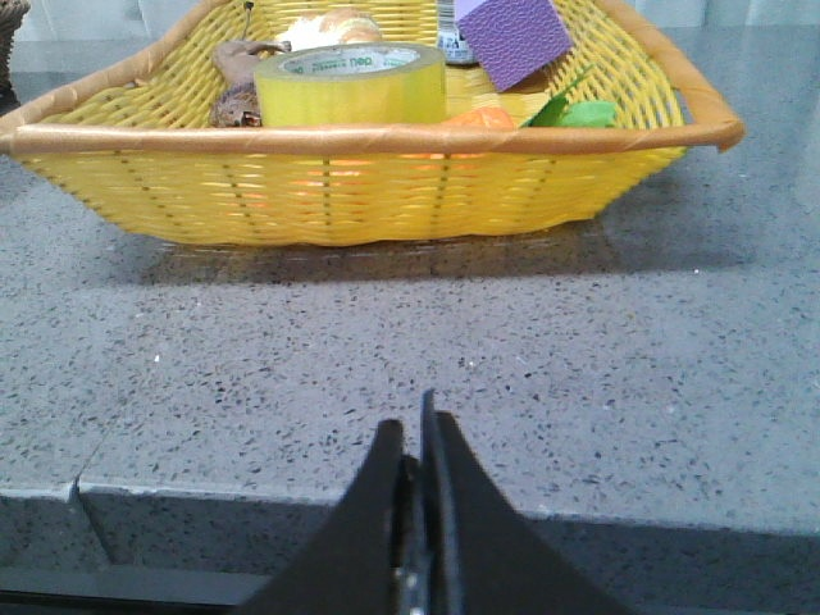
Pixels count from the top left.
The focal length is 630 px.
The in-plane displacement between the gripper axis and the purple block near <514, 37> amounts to 6.8 cm to the right and 8.2 cm up.
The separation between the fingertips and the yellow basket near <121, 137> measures 19.0 cm.
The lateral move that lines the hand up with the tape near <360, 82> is 2.7 cm to the left.
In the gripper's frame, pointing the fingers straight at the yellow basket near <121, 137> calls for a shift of 11.2 cm to the left and 4.1 cm up.
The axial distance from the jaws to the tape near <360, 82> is 23.0 cm.
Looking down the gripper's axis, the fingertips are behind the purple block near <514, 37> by 36.7 cm.
